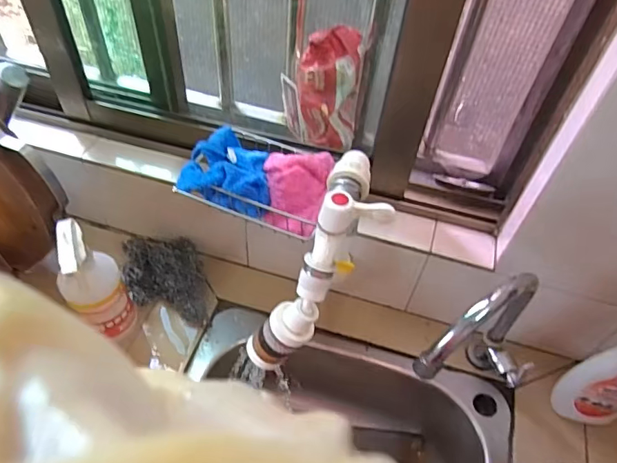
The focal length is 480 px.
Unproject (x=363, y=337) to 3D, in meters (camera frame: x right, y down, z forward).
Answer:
(0.078, 0.152, 0.689)

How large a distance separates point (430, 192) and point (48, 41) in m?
0.542

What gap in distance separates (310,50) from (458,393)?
18.85 inches

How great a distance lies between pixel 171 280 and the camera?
688mm

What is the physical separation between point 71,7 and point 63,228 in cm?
36.5

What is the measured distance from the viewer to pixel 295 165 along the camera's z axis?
564 mm

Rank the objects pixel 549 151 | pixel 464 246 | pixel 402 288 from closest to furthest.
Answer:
pixel 549 151
pixel 464 246
pixel 402 288

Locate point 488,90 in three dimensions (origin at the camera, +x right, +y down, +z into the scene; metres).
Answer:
(0.436, -0.340, 1.194)

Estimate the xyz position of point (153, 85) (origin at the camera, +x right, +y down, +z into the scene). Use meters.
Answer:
(-0.211, -0.198, 0.651)

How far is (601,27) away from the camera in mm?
449

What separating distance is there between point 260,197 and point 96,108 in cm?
31.6

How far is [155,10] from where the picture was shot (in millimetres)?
558

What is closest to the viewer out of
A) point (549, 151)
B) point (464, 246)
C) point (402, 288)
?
point (549, 151)

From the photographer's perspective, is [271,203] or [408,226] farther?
[408,226]

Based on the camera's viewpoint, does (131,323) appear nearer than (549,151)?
No

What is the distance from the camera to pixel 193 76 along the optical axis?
1388 mm

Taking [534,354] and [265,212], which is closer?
[265,212]

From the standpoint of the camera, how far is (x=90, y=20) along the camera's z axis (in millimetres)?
712

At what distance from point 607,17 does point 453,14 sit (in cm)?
13.0

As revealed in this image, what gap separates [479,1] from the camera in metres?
0.553

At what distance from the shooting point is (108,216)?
77.3 cm

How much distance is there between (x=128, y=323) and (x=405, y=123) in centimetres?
44.7

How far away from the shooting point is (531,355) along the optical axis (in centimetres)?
67.4
